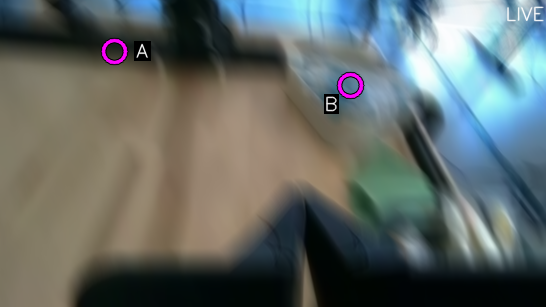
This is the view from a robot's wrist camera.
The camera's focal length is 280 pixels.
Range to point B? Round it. About 16 inches.
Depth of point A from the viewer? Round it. Around 19 inches.
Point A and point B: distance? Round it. approx 16 inches
